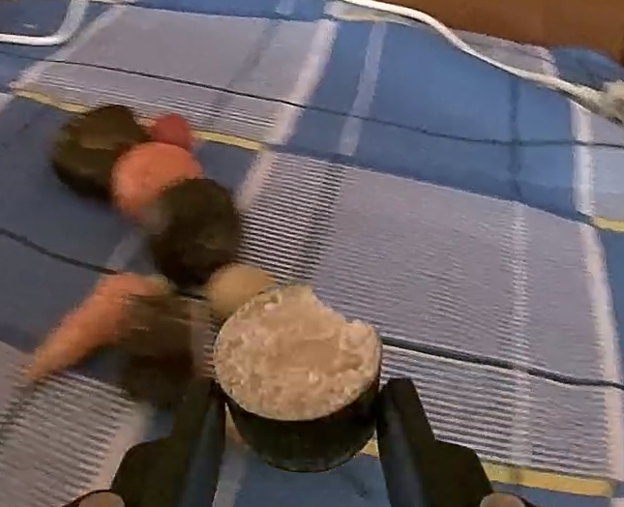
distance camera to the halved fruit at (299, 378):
11.0 centimeters
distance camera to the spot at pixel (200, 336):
18.9 centimeters
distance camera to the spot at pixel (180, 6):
44.4 centimeters
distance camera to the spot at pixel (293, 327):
11.8 centimeters
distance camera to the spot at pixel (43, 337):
21.6 centimeters
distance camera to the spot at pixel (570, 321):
24.4 centimeters
